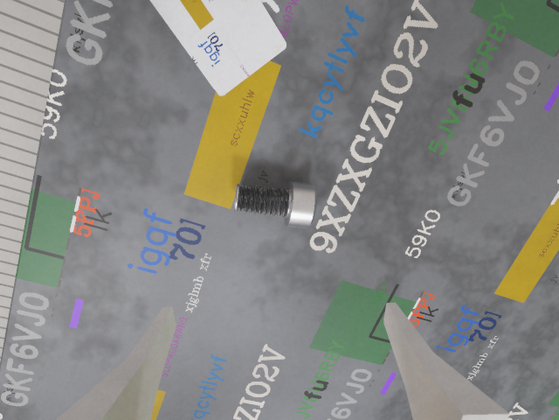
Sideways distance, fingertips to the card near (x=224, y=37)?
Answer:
Close to 33 mm left.
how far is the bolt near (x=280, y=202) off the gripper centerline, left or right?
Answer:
That's 2 mm right.
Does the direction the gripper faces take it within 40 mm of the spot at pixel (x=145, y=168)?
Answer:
no
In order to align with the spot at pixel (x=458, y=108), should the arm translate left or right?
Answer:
Pretty sure it's right.
